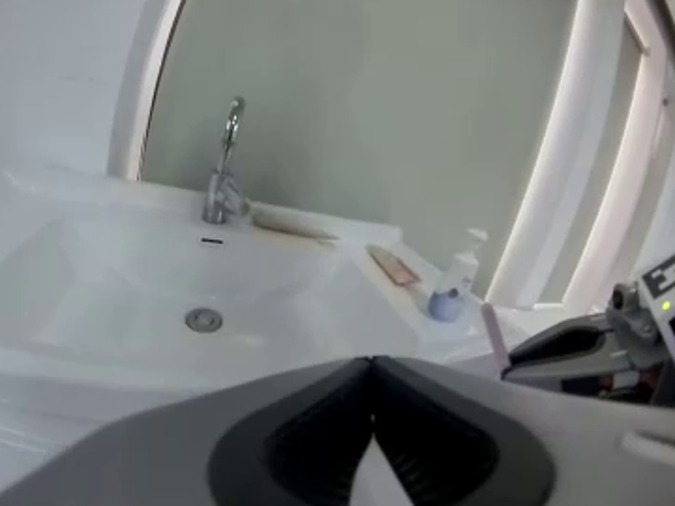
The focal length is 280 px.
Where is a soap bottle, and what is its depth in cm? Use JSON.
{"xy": [447, 302], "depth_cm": 45.9}
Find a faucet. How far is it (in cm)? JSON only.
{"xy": [222, 201], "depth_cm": 51.9}
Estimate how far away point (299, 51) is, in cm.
69.5
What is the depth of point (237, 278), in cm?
54.2
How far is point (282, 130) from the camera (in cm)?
75.0
